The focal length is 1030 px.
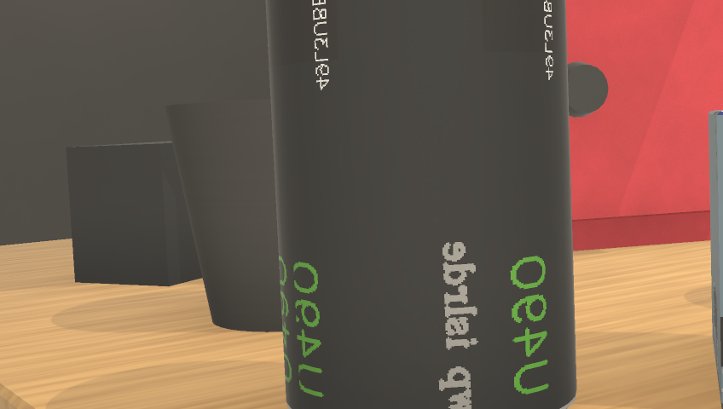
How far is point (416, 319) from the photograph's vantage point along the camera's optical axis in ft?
0.746

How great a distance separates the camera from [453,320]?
227 mm

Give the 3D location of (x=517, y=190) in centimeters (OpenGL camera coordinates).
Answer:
(3.5, 0.3, -23.0)

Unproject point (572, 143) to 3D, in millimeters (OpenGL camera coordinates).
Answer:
(110, 32, -539)

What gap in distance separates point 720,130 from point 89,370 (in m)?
0.202

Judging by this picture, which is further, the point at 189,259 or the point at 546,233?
the point at 189,259

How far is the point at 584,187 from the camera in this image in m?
0.542

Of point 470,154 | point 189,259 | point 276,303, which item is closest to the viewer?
point 470,154

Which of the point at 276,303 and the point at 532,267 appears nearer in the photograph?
the point at 532,267

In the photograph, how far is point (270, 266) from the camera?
368 mm

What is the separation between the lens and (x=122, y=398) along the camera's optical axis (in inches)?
11.42

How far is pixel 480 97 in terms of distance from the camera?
0.738 ft

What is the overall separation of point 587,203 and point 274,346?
0.248m

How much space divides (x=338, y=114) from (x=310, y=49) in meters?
0.017

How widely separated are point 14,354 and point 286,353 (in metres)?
0.143

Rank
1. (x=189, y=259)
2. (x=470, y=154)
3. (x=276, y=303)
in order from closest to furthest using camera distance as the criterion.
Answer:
(x=470, y=154), (x=276, y=303), (x=189, y=259)

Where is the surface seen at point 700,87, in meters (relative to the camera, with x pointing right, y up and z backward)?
(0.182, 0.063, -0.554)

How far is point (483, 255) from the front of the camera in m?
0.228

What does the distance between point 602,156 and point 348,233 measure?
0.340m

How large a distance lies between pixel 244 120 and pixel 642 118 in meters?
0.270

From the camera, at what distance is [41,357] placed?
349mm

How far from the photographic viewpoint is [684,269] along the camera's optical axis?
47.5cm

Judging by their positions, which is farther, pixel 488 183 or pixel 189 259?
pixel 189 259
